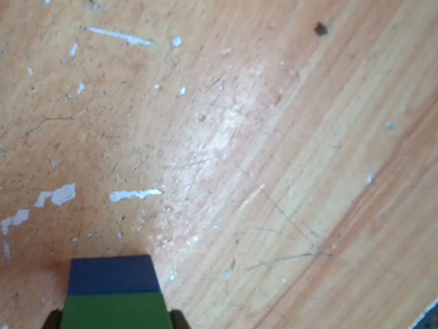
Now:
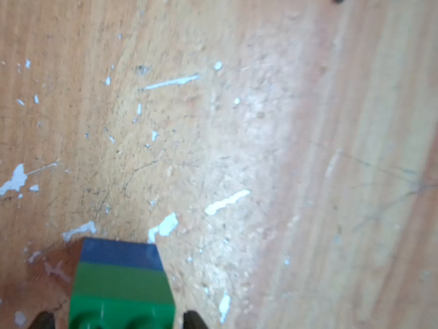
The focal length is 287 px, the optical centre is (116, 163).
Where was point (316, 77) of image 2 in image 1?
[268, 103]
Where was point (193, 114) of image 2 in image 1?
[132, 83]
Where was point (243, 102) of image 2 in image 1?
[189, 95]
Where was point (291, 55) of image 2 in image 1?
[254, 67]
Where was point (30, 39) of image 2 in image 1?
out of view
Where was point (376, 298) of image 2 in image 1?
out of view
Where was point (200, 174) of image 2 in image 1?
[116, 153]
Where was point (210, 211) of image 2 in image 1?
[114, 197]
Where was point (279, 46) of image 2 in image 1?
[246, 51]
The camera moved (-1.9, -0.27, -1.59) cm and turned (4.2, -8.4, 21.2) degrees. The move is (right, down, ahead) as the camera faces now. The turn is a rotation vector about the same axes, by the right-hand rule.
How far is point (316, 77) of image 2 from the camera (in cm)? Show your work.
In image 1: (268, 103)
Lens distortion: small, but non-square pixels can throw off triangulation
Estimated depth ~ 10.9 cm
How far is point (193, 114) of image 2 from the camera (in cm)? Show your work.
In image 1: (132, 83)
Lens distortion: small, but non-square pixels can throw off triangulation
Estimated depth ~ 11.1 cm
